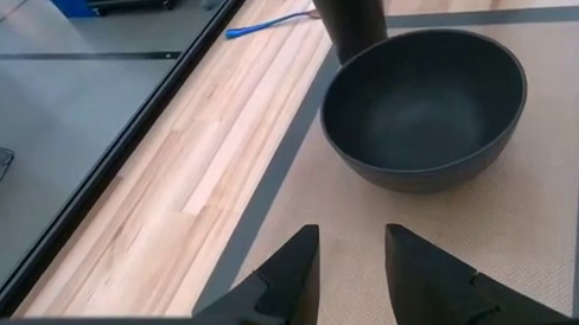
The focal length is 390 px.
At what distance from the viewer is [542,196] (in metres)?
0.28

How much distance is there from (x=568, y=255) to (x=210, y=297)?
27.8 cm

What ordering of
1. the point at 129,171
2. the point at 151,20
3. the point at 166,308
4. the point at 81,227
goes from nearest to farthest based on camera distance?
1. the point at 166,308
2. the point at 81,227
3. the point at 129,171
4. the point at 151,20

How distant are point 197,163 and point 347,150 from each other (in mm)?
200

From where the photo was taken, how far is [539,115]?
0.32 m

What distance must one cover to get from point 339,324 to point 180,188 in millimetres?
239

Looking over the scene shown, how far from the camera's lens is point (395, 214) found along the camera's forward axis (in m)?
0.31

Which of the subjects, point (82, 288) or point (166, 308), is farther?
point (82, 288)

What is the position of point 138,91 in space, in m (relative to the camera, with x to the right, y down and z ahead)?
(-0.905, -0.423, 2.409)

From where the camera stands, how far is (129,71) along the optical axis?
8.529 ft

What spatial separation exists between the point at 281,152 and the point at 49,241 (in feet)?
0.91

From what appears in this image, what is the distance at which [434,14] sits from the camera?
0.46 m

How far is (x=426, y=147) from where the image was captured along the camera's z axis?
1.072ft

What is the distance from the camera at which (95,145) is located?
220.3 cm

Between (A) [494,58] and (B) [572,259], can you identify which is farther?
(A) [494,58]

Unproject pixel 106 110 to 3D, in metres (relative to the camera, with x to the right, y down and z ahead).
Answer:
(-1.091, -0.306, 2.399)

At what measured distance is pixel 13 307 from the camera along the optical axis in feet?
1.34

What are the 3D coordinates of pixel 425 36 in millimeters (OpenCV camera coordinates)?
(117, -109, 326)

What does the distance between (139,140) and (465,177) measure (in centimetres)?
41.0

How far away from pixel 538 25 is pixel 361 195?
0.872 ft

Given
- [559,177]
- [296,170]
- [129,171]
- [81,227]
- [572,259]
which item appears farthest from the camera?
[129,171]

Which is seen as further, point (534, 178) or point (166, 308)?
point (166, 308)

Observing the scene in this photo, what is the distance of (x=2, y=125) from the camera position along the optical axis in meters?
2.77
